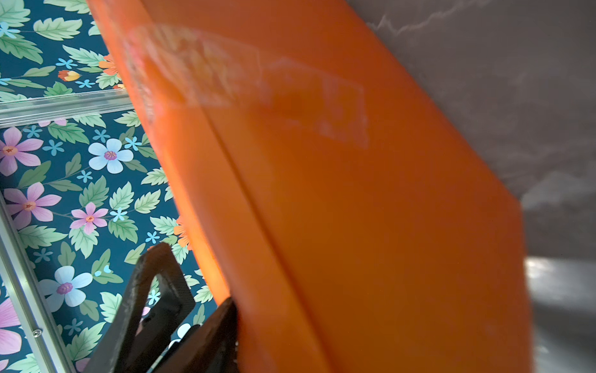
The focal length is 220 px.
Q: Tell me the distance between the camera and the spot at (139,177). (in centimeters) Number only.
A: 63.1
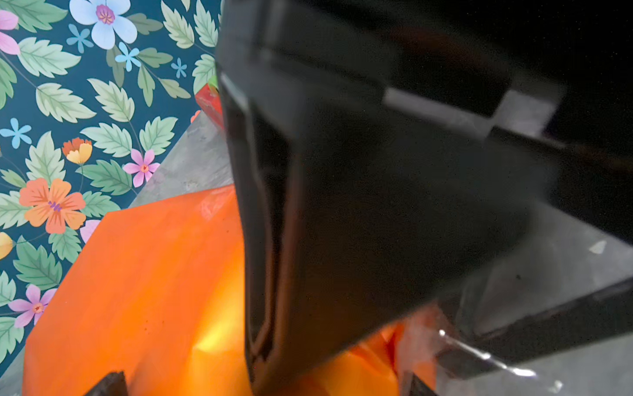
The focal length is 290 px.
Q: Tell me the distance between the camera and the spot at (176,5). (in centimeters) Number only.
A: 48.6
